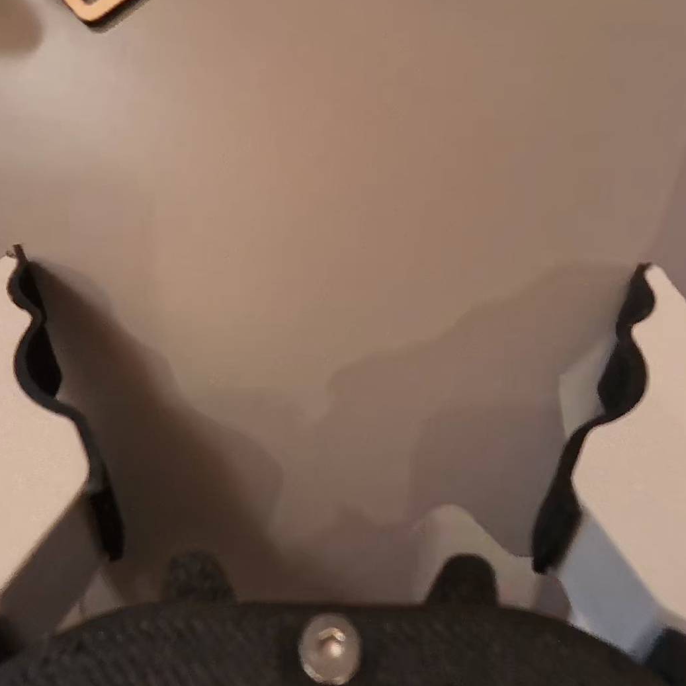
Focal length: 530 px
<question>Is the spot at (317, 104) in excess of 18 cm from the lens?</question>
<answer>no</answer>
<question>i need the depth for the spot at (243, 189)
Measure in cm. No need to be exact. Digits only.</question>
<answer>14</answer>
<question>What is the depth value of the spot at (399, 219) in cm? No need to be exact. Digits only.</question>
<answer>14</answer>
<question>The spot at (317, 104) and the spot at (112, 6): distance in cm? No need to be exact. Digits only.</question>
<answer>6</answer>
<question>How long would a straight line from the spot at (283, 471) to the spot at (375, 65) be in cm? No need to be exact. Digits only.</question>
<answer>11</answer>
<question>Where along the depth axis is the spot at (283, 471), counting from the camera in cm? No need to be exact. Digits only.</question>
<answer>14</answer>
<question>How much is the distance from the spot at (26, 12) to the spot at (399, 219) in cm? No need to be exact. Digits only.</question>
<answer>12</answer>
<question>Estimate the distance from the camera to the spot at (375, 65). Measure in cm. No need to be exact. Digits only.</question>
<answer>14</answer>
